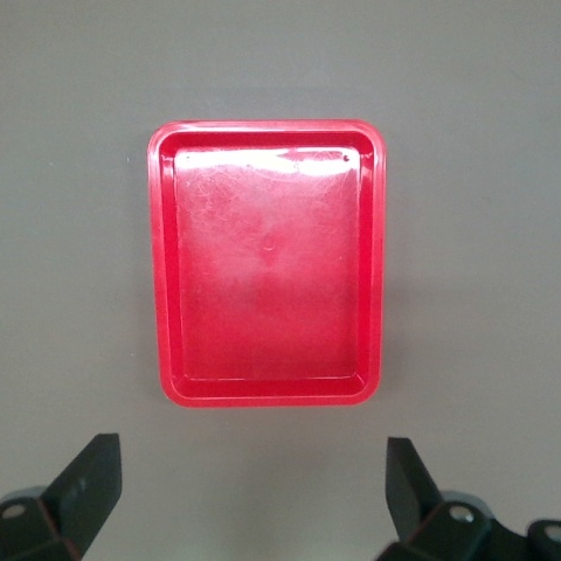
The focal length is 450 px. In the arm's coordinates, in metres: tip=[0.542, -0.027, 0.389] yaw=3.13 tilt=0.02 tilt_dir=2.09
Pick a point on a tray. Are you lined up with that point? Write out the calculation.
Tray: at (268, 207)
Where the gripper would land: (272, 288)
Offset right in the picture ≈ -0.004 m
Offset up in the picture ≈ 0.098 m
Picture right, in the arm's axes = (cos(yaw), sin(yaw)) = (cos(3.13), sin(3.13)) = (-1.000, 0.012)
Picture up, in the arm's axes = (-sin(yaw), cos(yaw)) = (-0.012, -1.000)
Move = offset right × picture right + offset up × picture up = -0.004 × (-1.000, 0.012) + 0.098 × (-0.012, -1.000) = (0.003, -0.098) m
New position = tip + move = (0.542, -0.027) + (0.003, -0.098) = (0.545, -0.125) m
Length of the move = √(0.003² + (-0.098)²) = 0.098 m
Lined up (within 0.02 m)? 0.098 ≥ 0.02, so no
